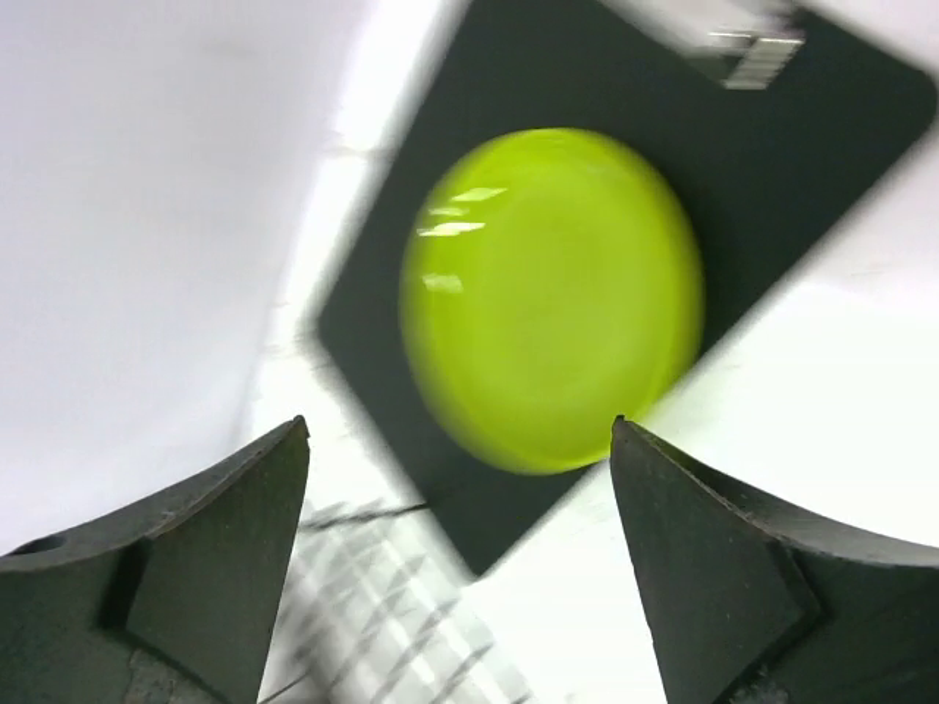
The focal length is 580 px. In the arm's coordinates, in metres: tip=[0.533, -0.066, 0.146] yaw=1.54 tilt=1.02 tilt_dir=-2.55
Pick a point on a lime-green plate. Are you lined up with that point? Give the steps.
Lime-green plate: pixel (552, 307)
Where the gripper would land, going straight down: (654, 383)
Gap right in the picture ≈ -0.051 m
Gap up in the picture ≈ 0.030 m
Picture right, in the arm's axes = (cos(yaw), sin(yaw)) = (cos(1.54), sin(1.54)) = (0.031, 1.000)
Picture up, in the arm's axes = (-sin(yaw), cos(yaw)) = (-1.000, 0.031)
Move = gap right × picture right + gap up × picture up = -0.051 × (0.031, 1.000) + 0.030 × (-1.000, 0.031) = (-0.032, -0.050) m
Goal = tip + move = (0.533, -0.066) + (-0.032, -0.050) = (0.501, -0.116) m
Length of the move = √((-0.032)² + (-0.050)²) = 0.059 m
Lined up (within 0.02 m)? 0.059 ≥ 0.02, so no
